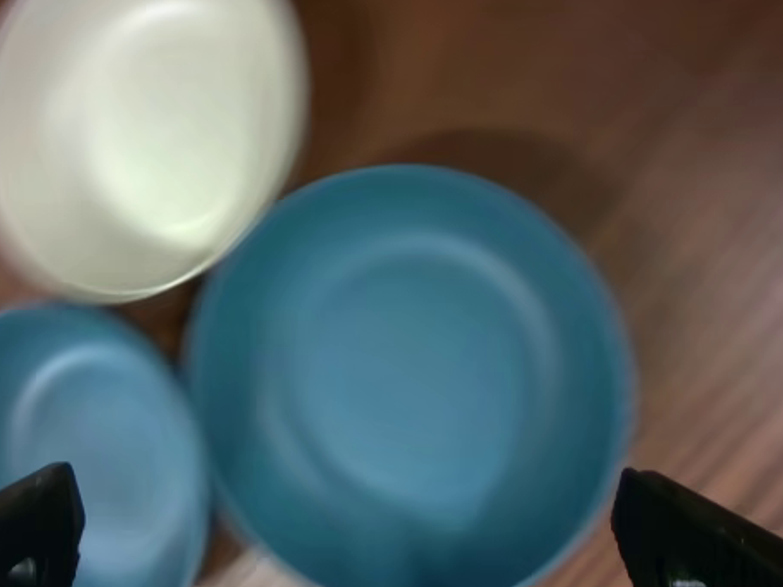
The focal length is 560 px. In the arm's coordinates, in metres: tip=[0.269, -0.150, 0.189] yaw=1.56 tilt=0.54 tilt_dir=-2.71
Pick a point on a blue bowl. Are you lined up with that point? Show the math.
Blue bowl: pixel (410, 350)
Spot straight below the gripper: (460, 375)
Error right in the picture ~ -0.026 m
Error up in the picture ~ 0.013 m
Picture right, in the arm's axes = (cos(yaw), sin(yaw)) = (cos(1.56), sin(1.56)) = (0.011, 1.000)
Picture up, in the arm's axes = (-sin(yaw), cos(yaw)) = (-1.000, 0.011)
Move = error right * picture right + error up * picture up = -0.026 * (0.011, 1.000) + 0.013 * (-1.000, 0.011) = (-0.013, -0.026) m
Target = tip + move = (0.269, -0.150) + (-0.013, -0.026) = (0.256, -0.176) m
Distance to move = sqrt((-0.013)**2 + (-0.026)**2) = 0.029 m
Lined up (within 0.02 m)? 0.029 >= 0.02, so no
